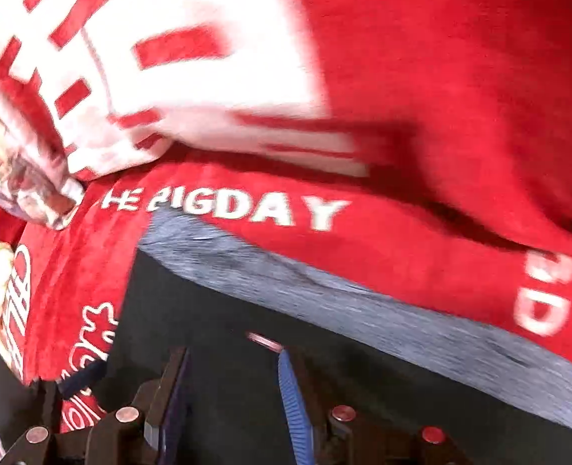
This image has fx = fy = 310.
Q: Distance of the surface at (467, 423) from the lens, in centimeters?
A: 11.9 cm.
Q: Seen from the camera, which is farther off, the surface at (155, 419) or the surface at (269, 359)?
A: The surface at (269, 359).
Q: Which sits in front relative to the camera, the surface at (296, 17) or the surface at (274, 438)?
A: The surface at (296, 17).
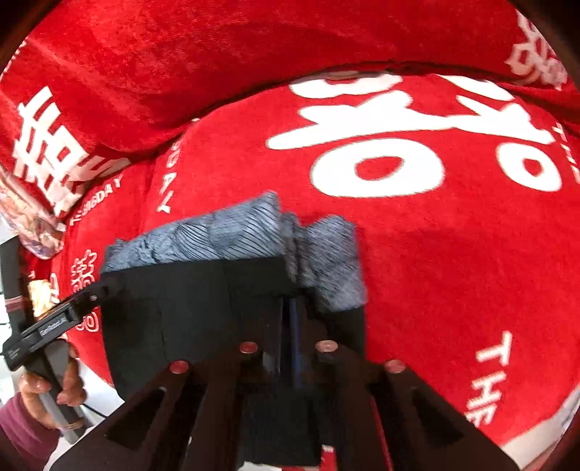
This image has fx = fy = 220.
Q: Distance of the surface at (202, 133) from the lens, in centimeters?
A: 26.4 cm.
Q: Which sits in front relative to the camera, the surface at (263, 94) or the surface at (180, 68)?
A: The surface at (180, 68).
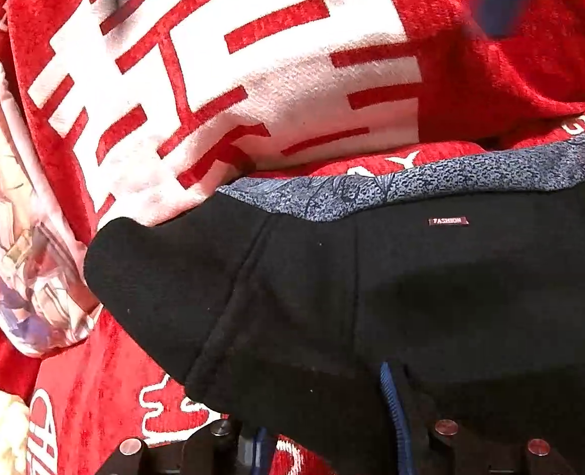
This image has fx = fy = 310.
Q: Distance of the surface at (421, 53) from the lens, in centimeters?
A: 16.7 cm.
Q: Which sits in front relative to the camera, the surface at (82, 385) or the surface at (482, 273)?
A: The surface at (482, 273).
